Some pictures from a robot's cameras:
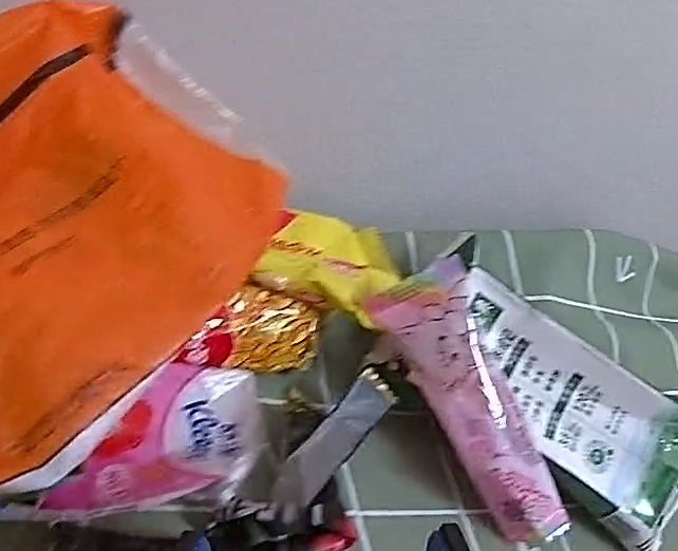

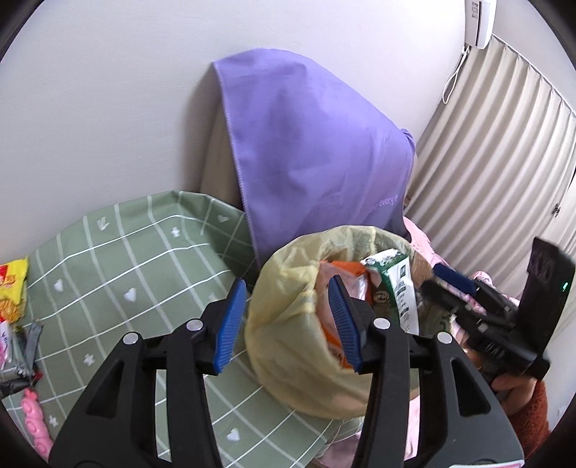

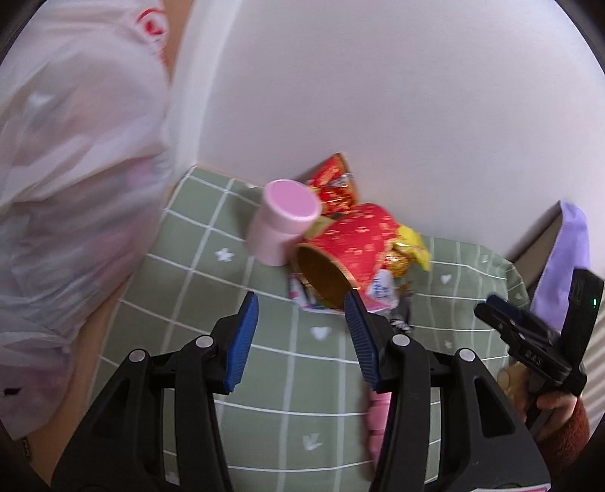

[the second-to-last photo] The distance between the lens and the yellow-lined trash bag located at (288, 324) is 20.6 cm.
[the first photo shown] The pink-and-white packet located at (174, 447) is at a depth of 19.0 cm.
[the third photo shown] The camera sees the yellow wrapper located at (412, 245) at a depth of 26.5 cm.
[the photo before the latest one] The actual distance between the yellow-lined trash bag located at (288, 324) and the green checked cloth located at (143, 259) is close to 17.5 cm.
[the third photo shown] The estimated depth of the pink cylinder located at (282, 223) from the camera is 18.3 cm.
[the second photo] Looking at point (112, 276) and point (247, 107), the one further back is point (247, 107).
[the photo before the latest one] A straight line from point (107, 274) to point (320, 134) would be 32.1 cm long.
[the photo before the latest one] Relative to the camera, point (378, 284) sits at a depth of 21.1 cm.
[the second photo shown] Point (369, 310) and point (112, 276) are 25.0 cm apart.
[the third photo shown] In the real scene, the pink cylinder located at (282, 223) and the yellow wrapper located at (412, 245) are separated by 17.6 cm, point to point.
